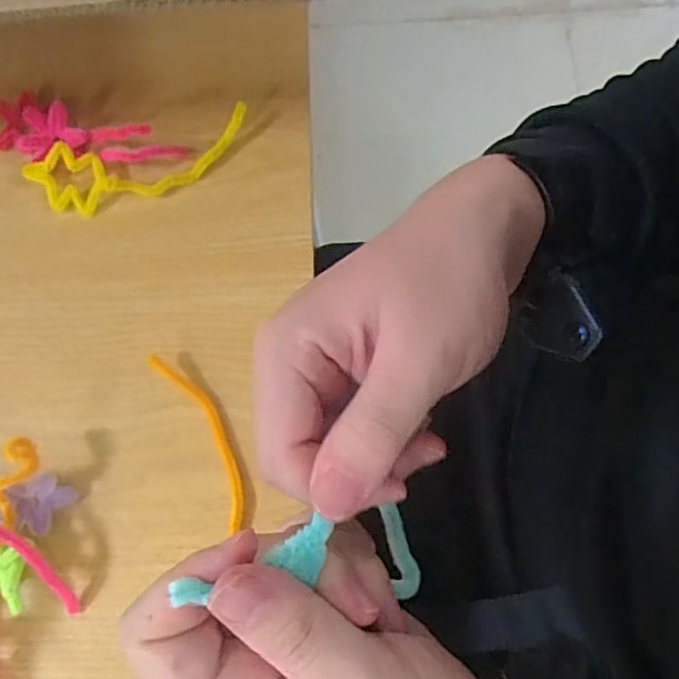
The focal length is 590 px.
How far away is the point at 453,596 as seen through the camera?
420 mm

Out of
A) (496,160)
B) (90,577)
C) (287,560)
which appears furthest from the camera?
(90,577)

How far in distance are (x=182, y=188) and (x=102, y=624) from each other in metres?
0.257

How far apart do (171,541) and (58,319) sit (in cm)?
15.1

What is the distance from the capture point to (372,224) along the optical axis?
1.714 meters

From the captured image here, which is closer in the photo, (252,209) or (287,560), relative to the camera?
(287,560)

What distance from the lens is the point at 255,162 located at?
379mm

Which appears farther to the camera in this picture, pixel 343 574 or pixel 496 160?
pixel 496 160

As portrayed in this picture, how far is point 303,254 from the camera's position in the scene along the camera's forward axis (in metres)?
0.362

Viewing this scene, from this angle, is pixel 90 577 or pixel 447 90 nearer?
pixel 90 577

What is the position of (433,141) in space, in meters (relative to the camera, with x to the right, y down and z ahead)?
(0.252, -0.530, 1.582)

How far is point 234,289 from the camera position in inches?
14.18

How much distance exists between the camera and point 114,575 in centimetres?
32.4

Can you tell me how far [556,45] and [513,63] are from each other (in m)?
0.101

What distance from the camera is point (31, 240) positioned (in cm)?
37.4

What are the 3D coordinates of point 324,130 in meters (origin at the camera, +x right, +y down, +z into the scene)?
(-0.038, -0.545, 1.540)

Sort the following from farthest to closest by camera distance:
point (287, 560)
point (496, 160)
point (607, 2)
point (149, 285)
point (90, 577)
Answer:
point (607, 2)
point (149, 285)
point (90, 577)
point (496, 160)
point (287, 560)

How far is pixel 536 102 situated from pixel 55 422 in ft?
4.856

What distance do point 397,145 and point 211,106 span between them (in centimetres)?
126.6

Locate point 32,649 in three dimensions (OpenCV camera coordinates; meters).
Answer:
(-0.163, 0.165, 0.315)

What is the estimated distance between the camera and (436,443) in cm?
18.9

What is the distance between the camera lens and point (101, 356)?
0.355 metres

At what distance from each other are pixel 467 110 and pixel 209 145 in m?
1.284
